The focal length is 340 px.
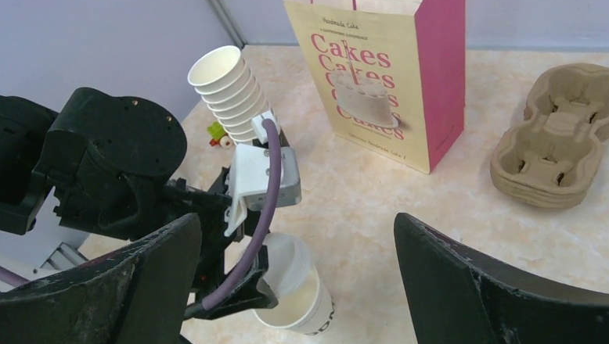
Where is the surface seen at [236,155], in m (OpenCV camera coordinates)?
(-0.050, -0.012, 0.250)

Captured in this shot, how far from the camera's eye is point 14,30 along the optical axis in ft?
2.089

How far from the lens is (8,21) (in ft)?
2.059

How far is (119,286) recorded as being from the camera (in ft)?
0.266

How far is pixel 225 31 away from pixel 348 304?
2.864ft

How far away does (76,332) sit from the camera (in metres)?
0.066

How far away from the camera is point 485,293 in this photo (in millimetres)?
75

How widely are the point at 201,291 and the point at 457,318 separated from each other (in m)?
0.252

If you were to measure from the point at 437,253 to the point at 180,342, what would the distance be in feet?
1.797

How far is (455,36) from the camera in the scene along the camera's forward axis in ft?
1.384

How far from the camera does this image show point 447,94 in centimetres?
46.9

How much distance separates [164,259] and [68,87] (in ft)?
2.633

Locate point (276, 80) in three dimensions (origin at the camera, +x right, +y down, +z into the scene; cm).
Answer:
(-7.0, -22.8, 84.9)

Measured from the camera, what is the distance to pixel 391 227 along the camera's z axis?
51.3 centimetres

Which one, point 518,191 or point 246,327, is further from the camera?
point 246,327

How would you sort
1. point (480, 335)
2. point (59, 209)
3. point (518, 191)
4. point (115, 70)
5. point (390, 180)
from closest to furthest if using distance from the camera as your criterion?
point (480, 335) < point (59, 209) < point (518, 191) < point (390, 180) < point (115, 70)

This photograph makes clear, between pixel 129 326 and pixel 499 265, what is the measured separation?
0.324 ft

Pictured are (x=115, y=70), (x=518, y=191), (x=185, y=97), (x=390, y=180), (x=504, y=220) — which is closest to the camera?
(x=518, y=191)

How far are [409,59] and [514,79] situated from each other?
32.3 centimetres

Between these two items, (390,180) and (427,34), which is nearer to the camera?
(427,34)

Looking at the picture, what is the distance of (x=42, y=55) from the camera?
2.227ft

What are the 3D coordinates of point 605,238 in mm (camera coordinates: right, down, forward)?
(366, 81, 404)

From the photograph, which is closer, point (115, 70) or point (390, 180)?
point (390, 180)
